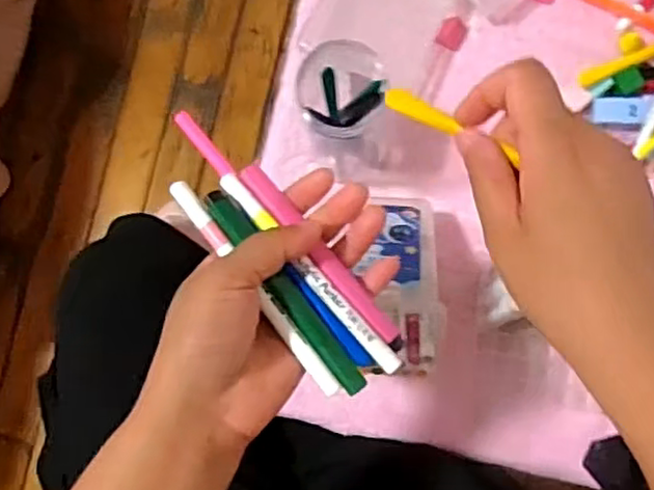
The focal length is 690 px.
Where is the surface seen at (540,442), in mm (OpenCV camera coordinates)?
(171, 159, 524)

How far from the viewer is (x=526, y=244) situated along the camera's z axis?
0.286 meters

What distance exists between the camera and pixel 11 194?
3.791ft

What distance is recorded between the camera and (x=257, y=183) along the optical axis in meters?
0.384

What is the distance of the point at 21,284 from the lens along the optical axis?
1166mm

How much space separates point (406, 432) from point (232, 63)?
2.723ft

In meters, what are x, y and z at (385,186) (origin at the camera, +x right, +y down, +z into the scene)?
(0.052, -0.048, 0.603)

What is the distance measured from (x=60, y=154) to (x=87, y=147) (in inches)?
1.73

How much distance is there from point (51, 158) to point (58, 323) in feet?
0.908

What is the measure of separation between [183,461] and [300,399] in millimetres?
266

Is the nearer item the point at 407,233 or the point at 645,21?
the point at 407,233

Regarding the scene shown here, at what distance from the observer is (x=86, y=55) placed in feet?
3.964

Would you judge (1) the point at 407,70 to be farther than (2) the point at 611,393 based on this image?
Yes

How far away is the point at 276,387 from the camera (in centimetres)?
34.4

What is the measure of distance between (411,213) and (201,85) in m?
0.757

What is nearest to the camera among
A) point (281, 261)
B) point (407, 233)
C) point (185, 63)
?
point (281, 261)

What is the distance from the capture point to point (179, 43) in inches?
48.17

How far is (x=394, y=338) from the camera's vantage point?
36.5 centimetres

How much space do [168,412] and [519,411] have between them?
1.086 feet

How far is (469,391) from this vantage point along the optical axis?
0.559 meters

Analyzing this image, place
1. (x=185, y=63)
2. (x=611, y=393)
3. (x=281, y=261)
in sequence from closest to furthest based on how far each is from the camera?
(x=611, y=393) → (x=281, y=261) → (x=185, y=63)

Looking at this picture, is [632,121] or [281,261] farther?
[632,121]

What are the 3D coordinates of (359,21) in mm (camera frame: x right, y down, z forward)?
(30, -187, 615)
